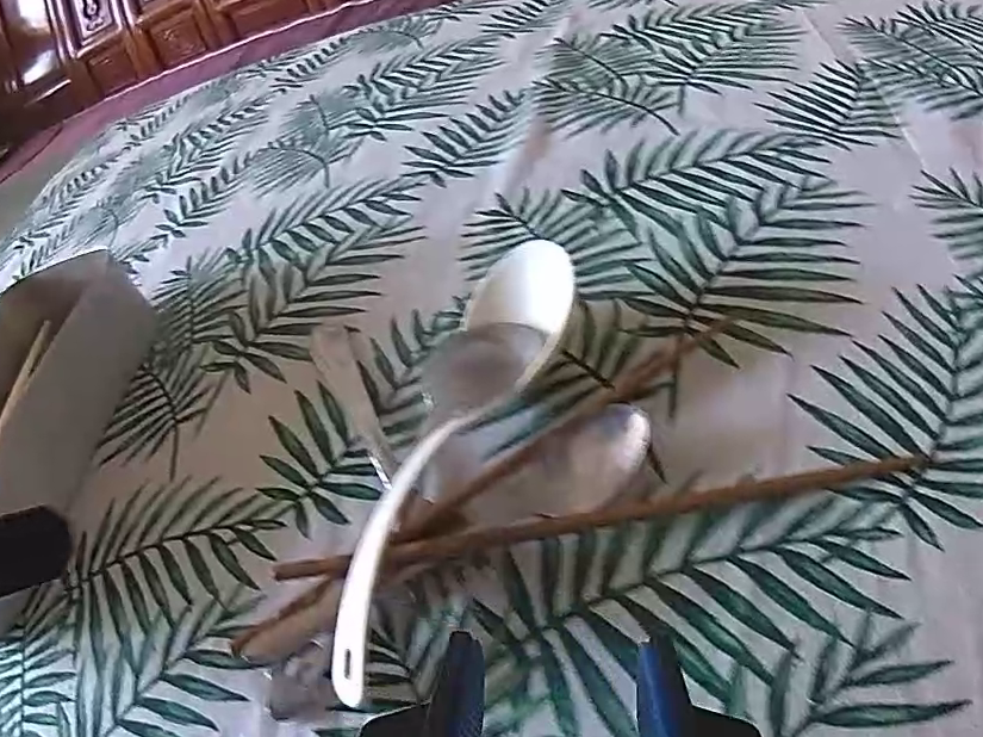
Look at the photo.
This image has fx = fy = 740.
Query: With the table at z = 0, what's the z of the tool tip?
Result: approx. 0.064 m
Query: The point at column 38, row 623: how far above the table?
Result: approx. 0.000 m
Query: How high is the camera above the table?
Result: approx. 0.188 m
